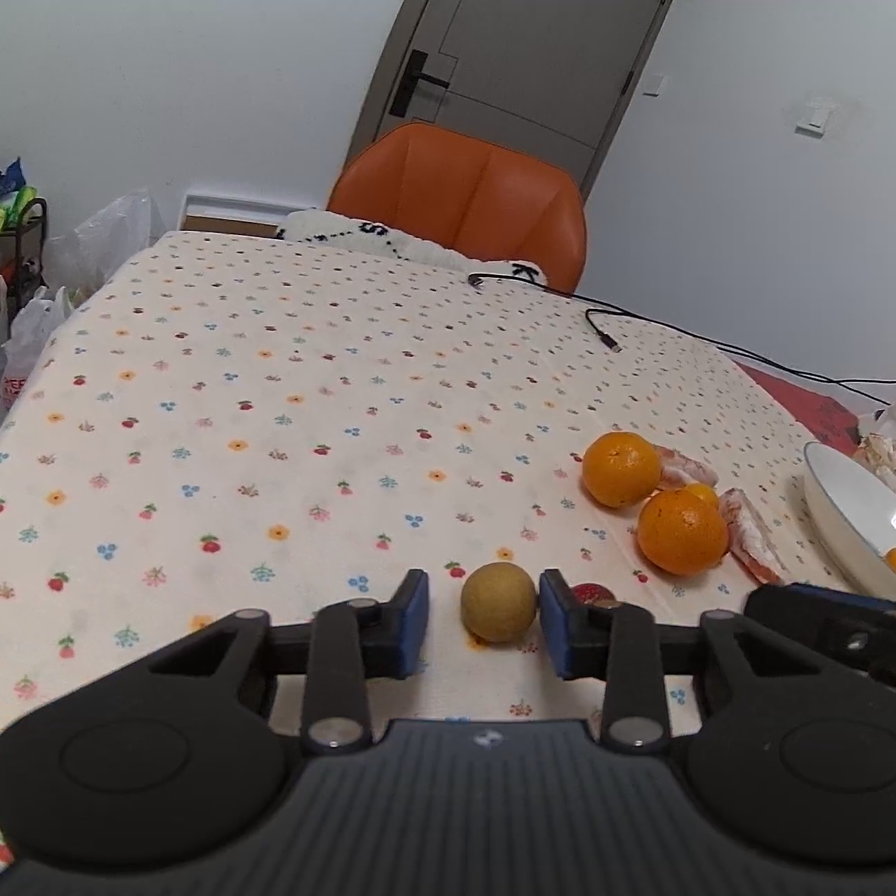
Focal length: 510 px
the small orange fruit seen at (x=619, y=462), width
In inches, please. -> 1.6 inches.
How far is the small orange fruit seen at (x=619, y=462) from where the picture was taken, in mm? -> 241 millimetres.
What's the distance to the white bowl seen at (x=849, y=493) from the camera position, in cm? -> 38.1 centimetres.
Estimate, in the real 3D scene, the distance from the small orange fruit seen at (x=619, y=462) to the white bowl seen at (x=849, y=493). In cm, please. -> 30.0 centimetres.
